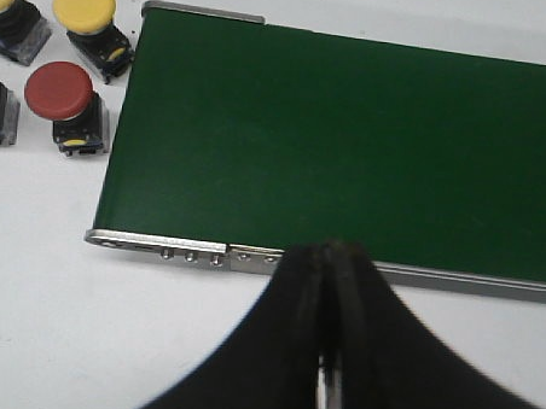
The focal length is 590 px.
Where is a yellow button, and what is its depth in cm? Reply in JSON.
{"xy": [83, 3], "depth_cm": 37.6}
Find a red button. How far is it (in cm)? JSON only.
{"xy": [59, 89], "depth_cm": 35.4}
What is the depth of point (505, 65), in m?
0.402
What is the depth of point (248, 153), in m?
0.361
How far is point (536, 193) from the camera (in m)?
0.372
